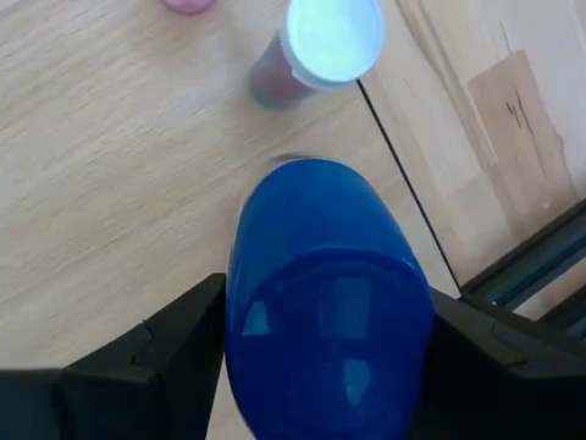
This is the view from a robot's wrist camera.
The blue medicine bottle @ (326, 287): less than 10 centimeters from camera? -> Yes
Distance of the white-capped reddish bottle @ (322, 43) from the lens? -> 10.0 centimeters
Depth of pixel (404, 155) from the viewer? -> 22.9 centimeters
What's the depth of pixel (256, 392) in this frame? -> 7.2 centimeters
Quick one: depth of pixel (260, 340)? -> 7.2 centimeters
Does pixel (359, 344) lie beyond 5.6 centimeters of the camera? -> Yes
